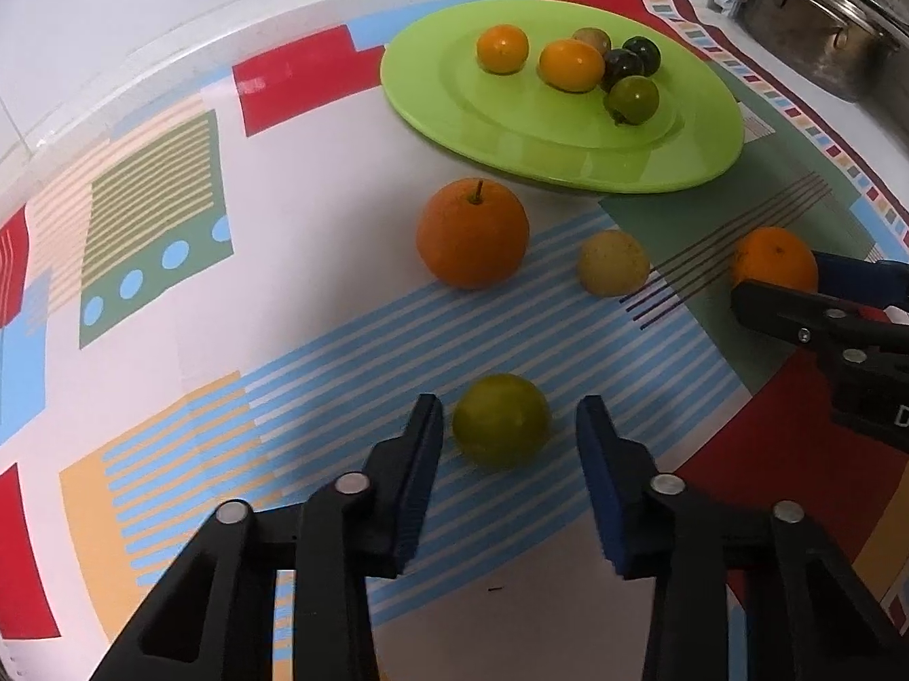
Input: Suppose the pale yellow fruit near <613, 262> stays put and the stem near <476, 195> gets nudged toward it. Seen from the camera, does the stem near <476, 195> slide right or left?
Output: Right
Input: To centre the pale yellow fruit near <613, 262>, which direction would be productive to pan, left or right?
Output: Right
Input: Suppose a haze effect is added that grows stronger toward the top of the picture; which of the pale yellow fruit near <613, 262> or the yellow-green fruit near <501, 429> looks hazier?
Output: The pale yellow fruit
